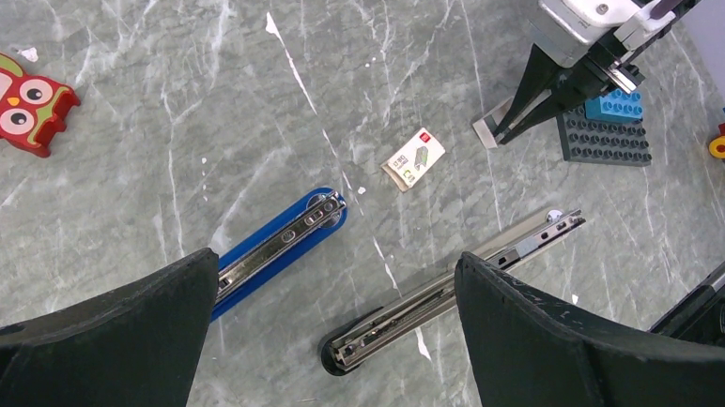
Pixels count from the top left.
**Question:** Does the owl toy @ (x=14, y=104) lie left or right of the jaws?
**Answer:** Left

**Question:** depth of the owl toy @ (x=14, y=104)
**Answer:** 25.5 cm

